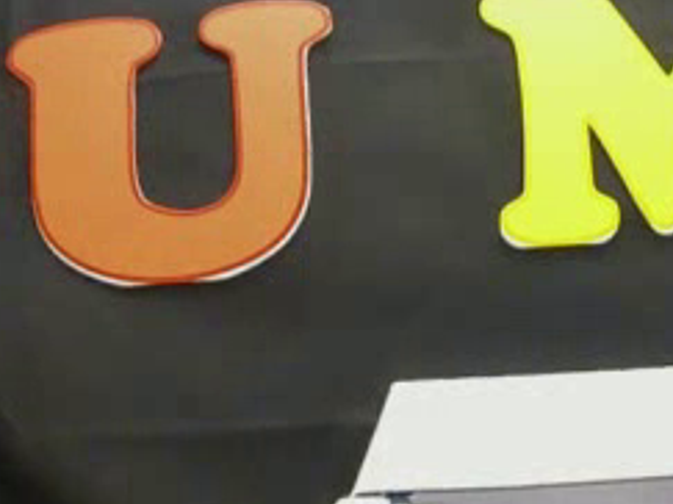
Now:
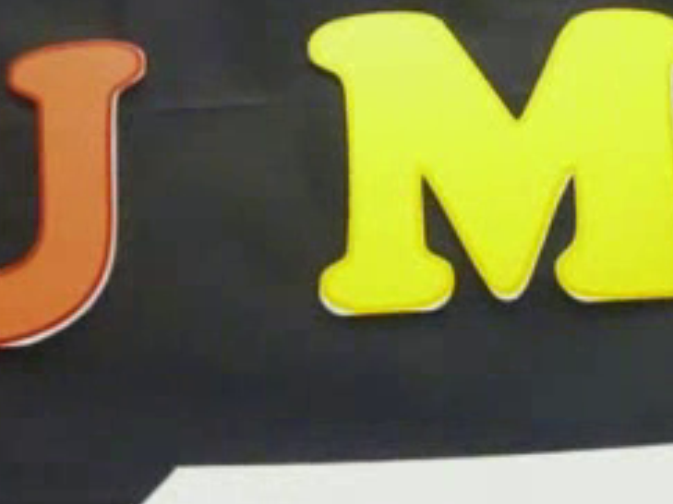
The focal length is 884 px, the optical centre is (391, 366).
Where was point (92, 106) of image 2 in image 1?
[283, 59]
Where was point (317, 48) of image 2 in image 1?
[487, 10]
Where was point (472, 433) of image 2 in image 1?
[638, 358]
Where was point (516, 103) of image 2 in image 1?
[666, 62]
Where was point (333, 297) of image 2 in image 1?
[512, 232]
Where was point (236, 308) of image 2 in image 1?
[420, 243]
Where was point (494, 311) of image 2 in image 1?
[654, 245]
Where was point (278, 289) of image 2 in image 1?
[459, 225]
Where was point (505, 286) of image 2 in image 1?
[663, 222]
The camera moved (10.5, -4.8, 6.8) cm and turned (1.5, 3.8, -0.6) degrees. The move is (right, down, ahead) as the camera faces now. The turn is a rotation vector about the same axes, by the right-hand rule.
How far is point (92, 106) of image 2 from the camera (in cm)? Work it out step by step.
Same point in image 1: (283, 59)
Lens distortion: too large to triangulate
Estimated depth ≈ 68.7 cm
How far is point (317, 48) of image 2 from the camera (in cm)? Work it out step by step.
Same point in image 1: (487, 10)
Lens distortion: too large to triangulate
Estimated depth ≈ 70.2 cm
